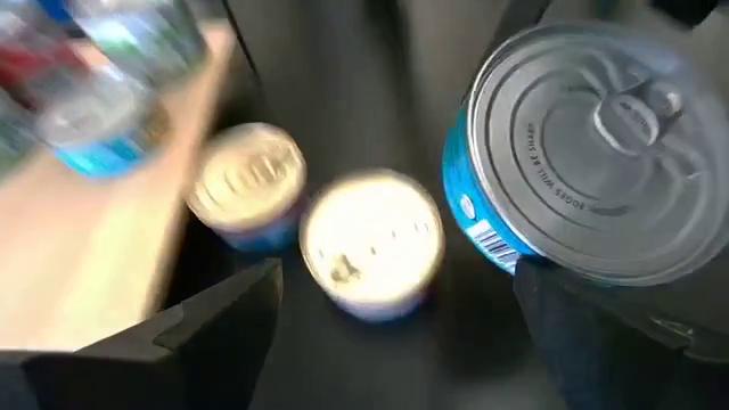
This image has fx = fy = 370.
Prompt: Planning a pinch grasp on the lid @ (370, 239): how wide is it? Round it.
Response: 8 centimetres

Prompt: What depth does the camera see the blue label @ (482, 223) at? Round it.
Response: Looks like 12 centimetres.

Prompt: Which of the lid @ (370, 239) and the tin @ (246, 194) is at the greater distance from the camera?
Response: The tin sits farther back.

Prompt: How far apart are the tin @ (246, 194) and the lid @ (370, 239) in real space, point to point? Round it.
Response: Around 10 centimetres, point to point.

